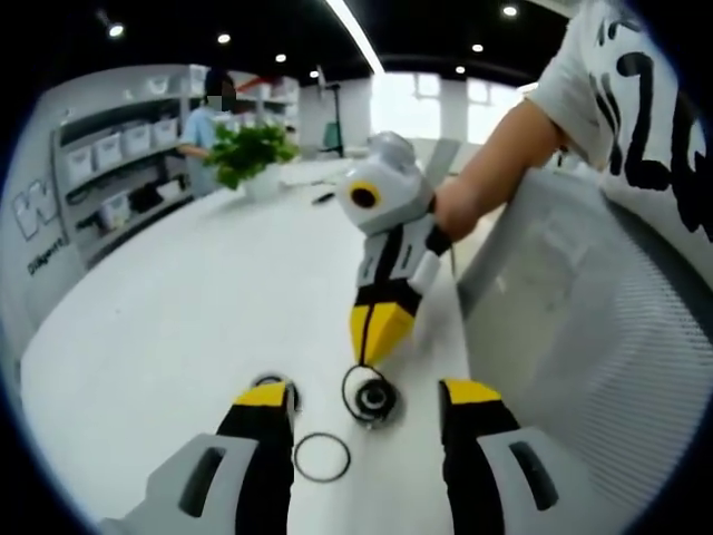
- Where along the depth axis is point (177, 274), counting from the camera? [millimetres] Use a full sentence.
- Measured from the camera, point (177, 274) is 374 mm away.
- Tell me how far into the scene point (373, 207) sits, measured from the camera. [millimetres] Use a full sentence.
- In this image, the depth of point (373, 207) is roughly 209 mm.
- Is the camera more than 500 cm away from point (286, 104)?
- No.
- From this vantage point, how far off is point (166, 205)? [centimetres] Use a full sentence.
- From where the picture was taken, point (166, 205) is about 163.2 cm away.
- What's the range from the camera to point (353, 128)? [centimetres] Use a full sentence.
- The depth of point (353, 128) is 427.5 cm.
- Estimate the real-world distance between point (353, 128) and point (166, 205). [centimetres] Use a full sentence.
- The distance separating point (353, 128) and point (166, 205) is roughly 392.9 cm.
